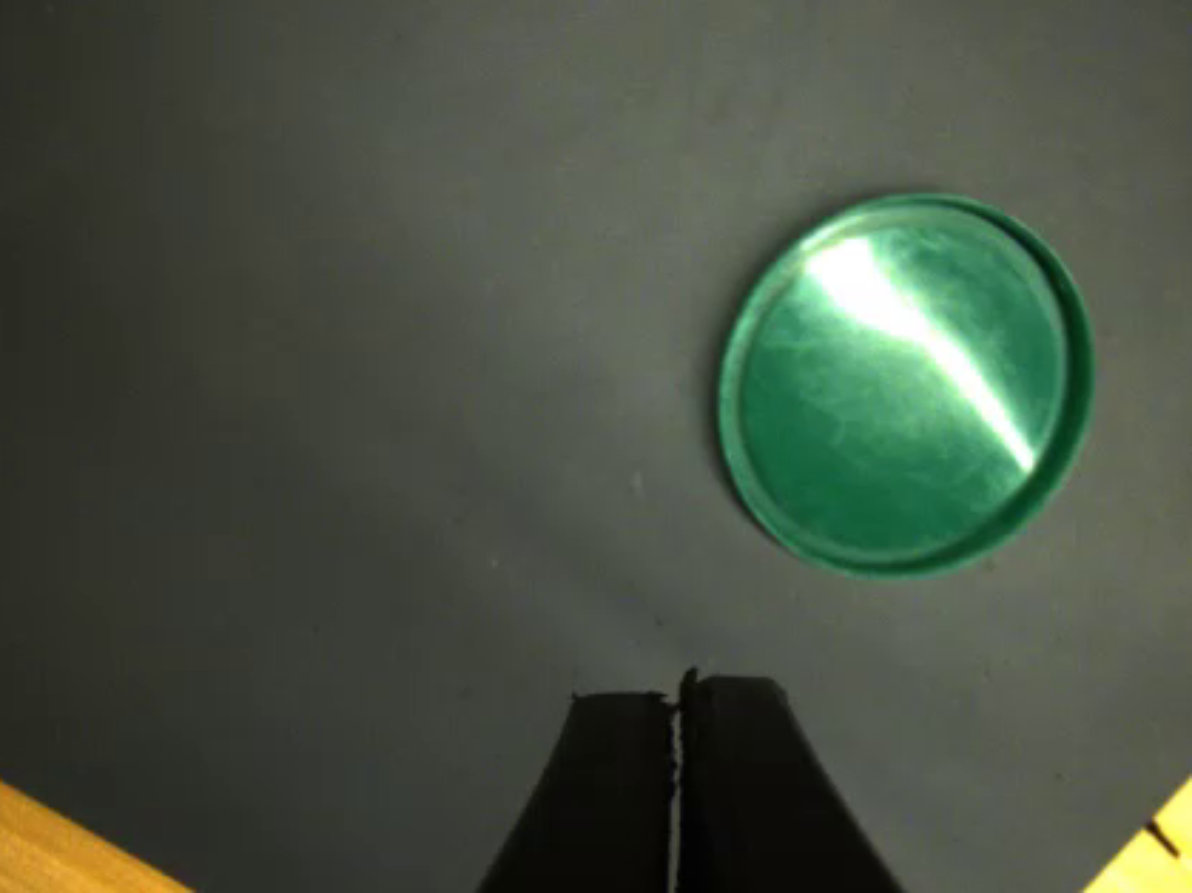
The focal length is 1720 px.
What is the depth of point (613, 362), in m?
0.319
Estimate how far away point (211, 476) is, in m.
0.310
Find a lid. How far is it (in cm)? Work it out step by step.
Position in the image: (906, 382)
Endpoints: (762, 528), (1046, 245)
Span in the image = sqrt((1046 - 762)^2 + (528 - 245)^2) = 401 px
Real span: about 7.6 cm
Distance = focal length * real span / span in the image = 1720 * 7.6 / 401 = 32.6 cm
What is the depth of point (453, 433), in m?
0.317
